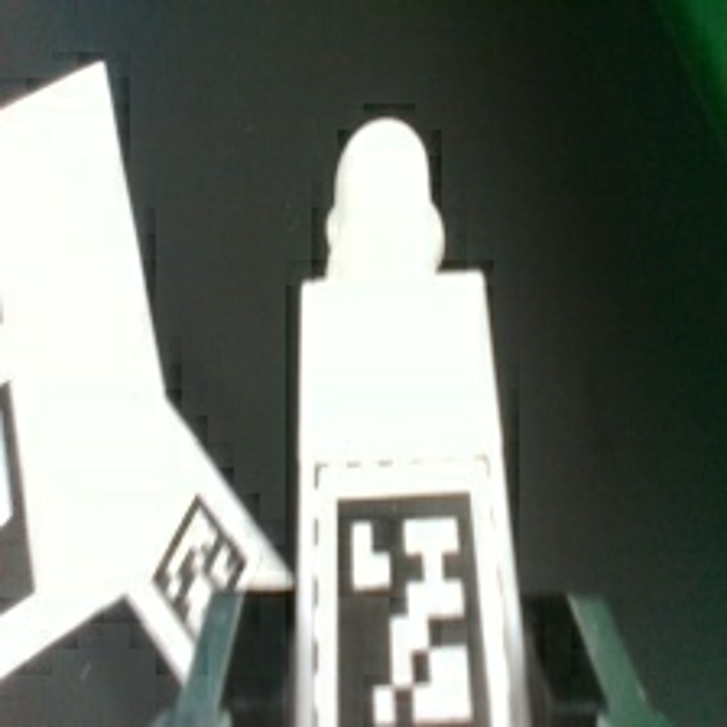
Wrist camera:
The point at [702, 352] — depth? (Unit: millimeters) About 186 mm from the camera.
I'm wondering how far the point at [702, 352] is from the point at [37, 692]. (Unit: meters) ~0.227 m
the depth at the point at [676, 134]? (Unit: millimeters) The camera is 209 mm from the point at [676, 134].
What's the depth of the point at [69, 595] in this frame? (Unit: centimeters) Around 15.5 cm.
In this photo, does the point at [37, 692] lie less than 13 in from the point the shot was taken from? Yes.
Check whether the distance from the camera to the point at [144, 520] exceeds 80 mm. Yes.
